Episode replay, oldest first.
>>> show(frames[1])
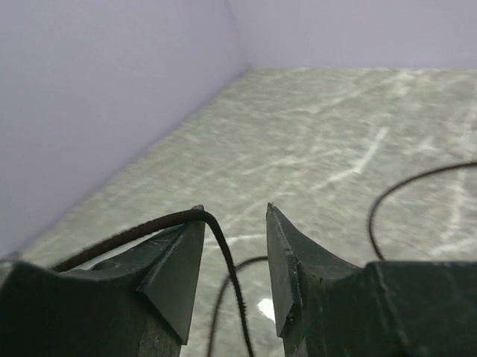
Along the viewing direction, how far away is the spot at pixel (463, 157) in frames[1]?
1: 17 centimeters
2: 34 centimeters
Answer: 2
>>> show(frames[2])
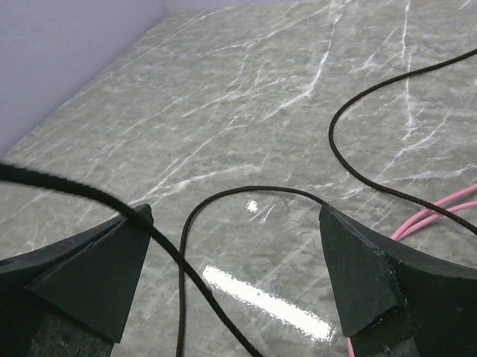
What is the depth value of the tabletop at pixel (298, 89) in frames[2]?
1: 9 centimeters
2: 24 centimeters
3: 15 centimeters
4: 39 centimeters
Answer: 4
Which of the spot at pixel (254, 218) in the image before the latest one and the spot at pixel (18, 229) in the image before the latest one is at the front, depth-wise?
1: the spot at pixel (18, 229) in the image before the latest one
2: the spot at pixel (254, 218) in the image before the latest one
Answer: 2
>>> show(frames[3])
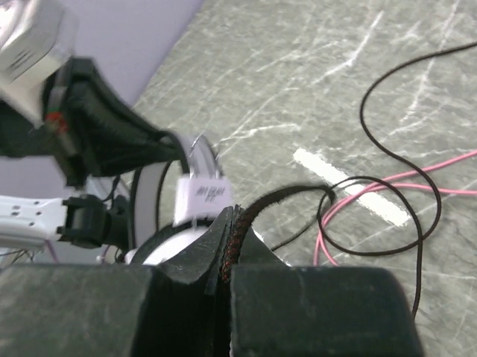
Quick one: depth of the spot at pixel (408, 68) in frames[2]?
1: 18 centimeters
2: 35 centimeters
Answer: 2
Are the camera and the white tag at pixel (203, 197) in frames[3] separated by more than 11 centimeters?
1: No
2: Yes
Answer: 2
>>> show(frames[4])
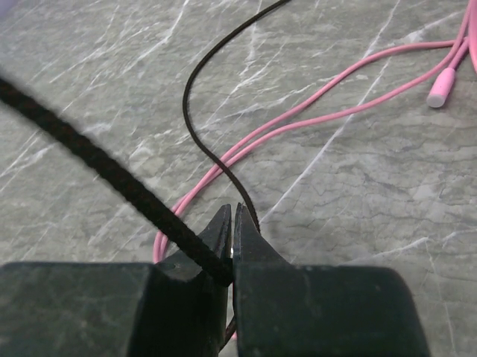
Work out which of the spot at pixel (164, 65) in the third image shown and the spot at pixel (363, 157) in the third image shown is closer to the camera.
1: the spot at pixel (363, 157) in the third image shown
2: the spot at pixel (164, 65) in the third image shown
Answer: 1
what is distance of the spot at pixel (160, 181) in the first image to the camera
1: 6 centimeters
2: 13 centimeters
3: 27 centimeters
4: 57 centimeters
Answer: 4
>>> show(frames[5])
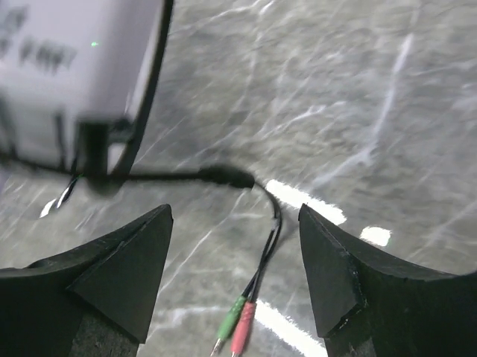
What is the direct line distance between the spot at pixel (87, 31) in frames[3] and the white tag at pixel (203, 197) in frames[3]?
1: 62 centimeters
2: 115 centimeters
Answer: 1
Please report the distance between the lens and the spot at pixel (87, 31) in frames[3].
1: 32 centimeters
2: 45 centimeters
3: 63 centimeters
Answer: 3
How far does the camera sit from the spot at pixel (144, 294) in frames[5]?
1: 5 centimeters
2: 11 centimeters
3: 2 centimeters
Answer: 2
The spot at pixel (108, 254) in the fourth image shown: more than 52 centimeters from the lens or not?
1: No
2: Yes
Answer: 1
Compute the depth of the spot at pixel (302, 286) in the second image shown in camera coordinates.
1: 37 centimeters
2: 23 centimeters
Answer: 2
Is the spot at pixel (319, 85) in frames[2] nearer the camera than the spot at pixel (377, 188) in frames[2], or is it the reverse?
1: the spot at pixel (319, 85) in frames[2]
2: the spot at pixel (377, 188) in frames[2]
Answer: 2
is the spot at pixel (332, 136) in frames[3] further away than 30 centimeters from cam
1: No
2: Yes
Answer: 2
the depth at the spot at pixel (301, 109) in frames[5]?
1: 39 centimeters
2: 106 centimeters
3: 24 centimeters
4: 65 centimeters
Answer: 3
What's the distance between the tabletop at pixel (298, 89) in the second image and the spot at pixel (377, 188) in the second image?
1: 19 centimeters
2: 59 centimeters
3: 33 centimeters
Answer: 1
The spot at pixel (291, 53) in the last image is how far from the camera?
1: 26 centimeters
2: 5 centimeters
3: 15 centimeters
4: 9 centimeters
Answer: 1
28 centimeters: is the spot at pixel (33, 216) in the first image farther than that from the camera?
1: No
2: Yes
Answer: 2
